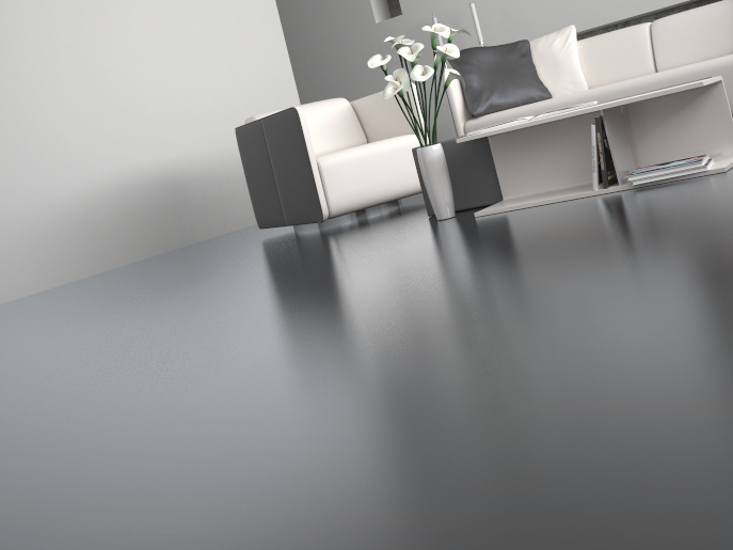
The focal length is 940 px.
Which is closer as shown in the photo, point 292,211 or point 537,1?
point 292,211

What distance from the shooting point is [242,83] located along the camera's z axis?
714cm

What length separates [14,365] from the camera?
110 inches

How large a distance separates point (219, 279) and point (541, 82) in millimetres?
2835

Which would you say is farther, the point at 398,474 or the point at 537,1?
the point at 537,1

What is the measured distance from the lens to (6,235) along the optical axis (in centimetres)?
545

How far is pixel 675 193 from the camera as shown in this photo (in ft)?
9.60

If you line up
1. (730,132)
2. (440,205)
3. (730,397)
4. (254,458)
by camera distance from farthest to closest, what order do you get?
1. (440,205)
2. (730,132)
3. (254,458)
4. (730,397)

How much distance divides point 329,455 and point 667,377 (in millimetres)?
442

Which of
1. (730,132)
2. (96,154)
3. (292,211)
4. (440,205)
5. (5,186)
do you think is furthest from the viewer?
(96,154)

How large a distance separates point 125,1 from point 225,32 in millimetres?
957

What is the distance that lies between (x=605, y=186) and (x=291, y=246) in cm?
163

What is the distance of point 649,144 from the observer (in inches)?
140

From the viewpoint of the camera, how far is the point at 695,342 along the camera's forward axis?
52.9 inches

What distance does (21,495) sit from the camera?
1.45m

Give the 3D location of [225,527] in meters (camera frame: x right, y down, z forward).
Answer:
(-0.16, 0.28, 1.11)

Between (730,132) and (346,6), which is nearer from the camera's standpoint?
(730,132)

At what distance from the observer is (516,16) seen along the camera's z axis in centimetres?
787

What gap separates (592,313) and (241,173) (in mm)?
5592

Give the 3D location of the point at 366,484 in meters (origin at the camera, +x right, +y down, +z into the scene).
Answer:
(0.00, 0.23, 1.13)

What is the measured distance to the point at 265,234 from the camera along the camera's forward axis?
573cm

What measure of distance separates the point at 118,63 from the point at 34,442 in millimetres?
4870

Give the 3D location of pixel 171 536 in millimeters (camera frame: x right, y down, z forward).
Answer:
(-220, 290, 1126)
